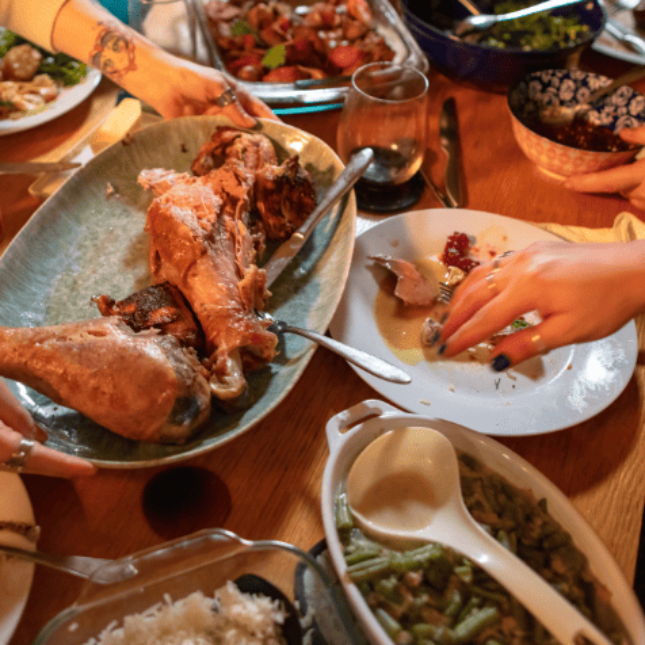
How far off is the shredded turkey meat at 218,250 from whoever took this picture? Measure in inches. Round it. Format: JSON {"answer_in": 25}
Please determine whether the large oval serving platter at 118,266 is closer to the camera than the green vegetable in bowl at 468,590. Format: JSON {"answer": false}
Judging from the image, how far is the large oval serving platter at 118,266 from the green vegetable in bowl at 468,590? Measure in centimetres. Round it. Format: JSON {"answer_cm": 36}
